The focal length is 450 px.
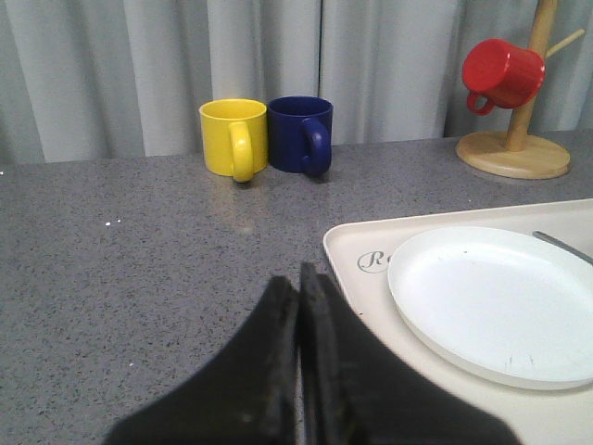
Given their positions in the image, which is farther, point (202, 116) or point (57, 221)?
point (202, 116)

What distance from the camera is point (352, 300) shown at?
0.386 meters

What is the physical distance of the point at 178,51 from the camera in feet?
2.010

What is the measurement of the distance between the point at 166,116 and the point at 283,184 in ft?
0.657

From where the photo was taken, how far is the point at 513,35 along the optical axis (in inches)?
26.09

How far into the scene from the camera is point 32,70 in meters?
0.579

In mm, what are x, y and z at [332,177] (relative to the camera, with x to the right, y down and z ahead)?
(46, -32, 602)

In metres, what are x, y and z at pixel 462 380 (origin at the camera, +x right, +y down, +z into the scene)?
(0.115, 0.124, 0.319)

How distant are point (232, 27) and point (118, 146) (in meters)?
0.246

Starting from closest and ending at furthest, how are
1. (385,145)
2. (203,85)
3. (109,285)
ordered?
(109,285) < (203,85) < (385,145)

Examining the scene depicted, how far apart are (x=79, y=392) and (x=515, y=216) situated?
1.475 ft

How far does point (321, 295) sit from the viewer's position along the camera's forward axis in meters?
0.104

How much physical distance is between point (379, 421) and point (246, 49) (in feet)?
2.006

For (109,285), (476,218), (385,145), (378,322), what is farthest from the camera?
(385,145)

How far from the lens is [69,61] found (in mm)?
590

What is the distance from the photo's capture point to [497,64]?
0.530 meters

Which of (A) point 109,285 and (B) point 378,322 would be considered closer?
(B) point 378,322

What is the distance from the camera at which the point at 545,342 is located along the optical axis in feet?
1.133

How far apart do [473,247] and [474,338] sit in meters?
0.119

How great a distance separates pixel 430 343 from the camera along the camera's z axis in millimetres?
338

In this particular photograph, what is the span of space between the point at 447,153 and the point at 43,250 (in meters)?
0.531

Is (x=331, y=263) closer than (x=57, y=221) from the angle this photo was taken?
Yes

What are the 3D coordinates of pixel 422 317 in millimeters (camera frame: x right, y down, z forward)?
(102, 93, 369)
